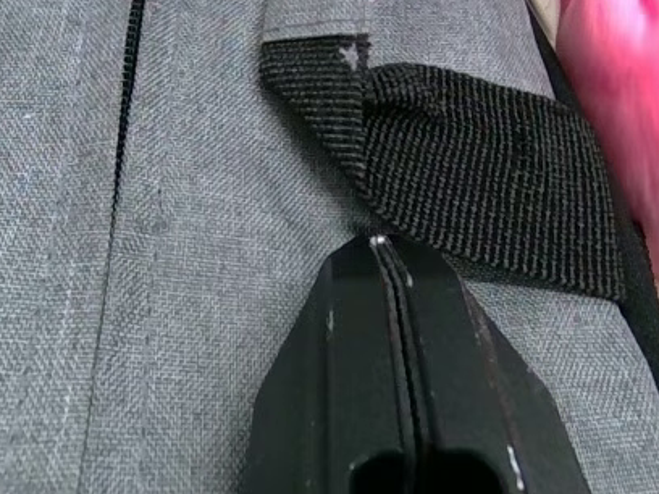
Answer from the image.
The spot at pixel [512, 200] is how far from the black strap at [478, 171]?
Somewhere around 0.7 cm.
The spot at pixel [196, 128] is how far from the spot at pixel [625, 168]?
Somewhere around 8.8 cm.
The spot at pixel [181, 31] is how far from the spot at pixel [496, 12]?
Somewhere around 6.3 cm.
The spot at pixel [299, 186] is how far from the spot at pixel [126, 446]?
Somewhere around 4.7 cm.
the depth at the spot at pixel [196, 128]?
Depth: 10.1 cm.
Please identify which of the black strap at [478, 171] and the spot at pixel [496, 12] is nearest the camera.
Closer: the black strap at [478, 171]
